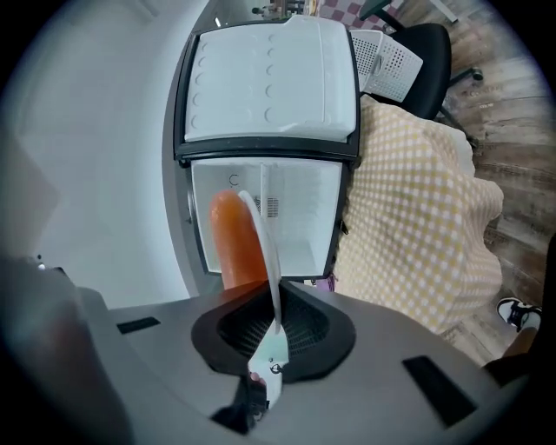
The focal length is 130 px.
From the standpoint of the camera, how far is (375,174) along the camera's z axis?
0.217 metres

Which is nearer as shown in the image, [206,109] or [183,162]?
[206,109]

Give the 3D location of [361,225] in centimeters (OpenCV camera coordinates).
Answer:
(18.7, 1.2, 26.6)

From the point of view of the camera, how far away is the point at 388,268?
0.180 metres

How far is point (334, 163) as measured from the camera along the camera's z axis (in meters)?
0.284

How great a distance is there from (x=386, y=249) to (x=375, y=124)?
0.245 metres

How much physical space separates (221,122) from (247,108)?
2.26 inches

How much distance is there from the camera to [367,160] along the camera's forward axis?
0.775ft

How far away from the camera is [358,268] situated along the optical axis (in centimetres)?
26.9

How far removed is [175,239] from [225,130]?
142.0 cm

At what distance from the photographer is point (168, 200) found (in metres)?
1.050

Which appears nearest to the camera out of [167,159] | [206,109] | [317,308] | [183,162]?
[317,308]

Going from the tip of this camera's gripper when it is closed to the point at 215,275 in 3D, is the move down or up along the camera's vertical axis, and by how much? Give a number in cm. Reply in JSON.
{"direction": "down", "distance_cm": 14.3}

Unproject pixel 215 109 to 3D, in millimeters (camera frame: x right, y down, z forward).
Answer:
(-128, -223, 201)

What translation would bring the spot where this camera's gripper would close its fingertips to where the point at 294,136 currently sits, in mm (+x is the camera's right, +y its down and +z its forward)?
(37, -219, 126)

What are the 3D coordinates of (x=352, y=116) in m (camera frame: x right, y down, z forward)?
(0.134, -0.189, 0.184)

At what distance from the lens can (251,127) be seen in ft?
0.727

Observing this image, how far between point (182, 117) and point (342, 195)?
0.424 meters

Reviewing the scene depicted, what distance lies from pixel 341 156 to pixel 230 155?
0.774 feet

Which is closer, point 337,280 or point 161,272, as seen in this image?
point 337,280

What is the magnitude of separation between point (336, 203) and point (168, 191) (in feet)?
4.662

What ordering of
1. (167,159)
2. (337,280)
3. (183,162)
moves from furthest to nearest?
(167,159) → (337,280) → (183,162)

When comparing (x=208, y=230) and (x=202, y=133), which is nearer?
(x=202, y=133)

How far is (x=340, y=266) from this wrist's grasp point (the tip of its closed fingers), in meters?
0.319

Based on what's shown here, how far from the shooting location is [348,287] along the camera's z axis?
0.296 meters

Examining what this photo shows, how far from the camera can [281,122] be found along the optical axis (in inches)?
8.61

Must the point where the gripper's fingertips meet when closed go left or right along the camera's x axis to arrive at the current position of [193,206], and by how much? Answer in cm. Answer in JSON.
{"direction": "left", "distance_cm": 22.6}
